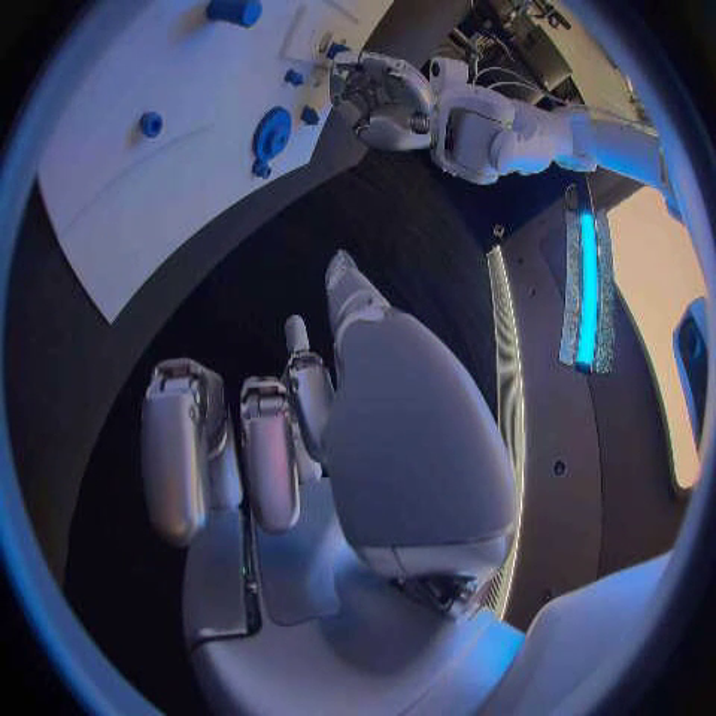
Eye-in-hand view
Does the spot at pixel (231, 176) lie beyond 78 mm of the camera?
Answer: yes
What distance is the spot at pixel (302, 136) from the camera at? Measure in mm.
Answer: Somewhere near 247 mm.
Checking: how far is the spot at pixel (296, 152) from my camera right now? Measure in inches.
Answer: The camera is 10.6 in from the spot at pixel (296, 152).
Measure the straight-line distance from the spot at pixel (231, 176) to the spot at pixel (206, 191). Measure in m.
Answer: 0.040 m
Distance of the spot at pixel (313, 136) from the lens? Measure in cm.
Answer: Around 27.3 cm.
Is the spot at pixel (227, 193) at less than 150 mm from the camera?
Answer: no
